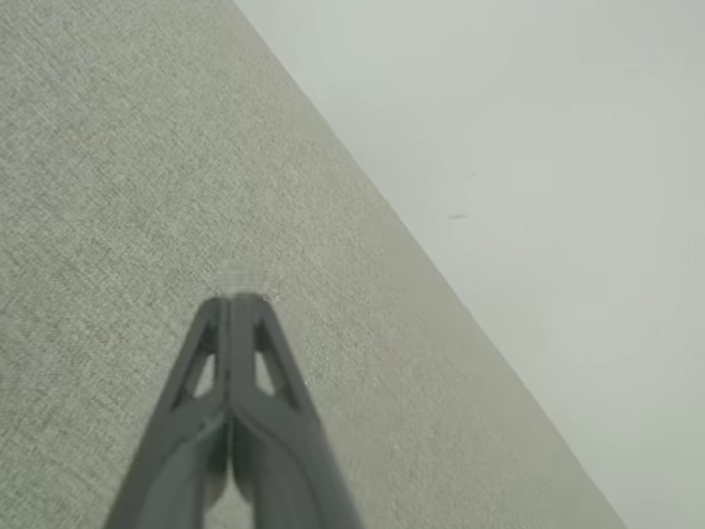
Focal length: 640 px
**Question:** What's the distance to the surface at (447,21) from the camera position? In inches, please.
**Answer:** 23.7 inches.

**Question:** For this photo, is the surface at (159,137) or the surface at (157,279) closer to the camera?
**Answer:** The surface at (157,279).

**Question:** Where along the depth axis is the surface at (180,159), counting from the camera? In inches, please.
**Answer:** 9.9 inches.

**Question:** Between the surface at (557,153) and the surface at (46,305), which is further from where the shot was taken?
**Answer:** The surface at (557,153).

**Question:** what is distance of the surface at (447,160) to the camera
In inches, please.
**Answer:** 26.3 inches.

**Question:** Tell me the distance between the surface at (447,21) and the surface at (180,159). In inches, please.
**Answer:** 16.5 inches.

**Question:** What's the straight distance from the surface at (46,305) over to the surface at (557,153)? In inches, please.
**Answer:** 23.1 inches.

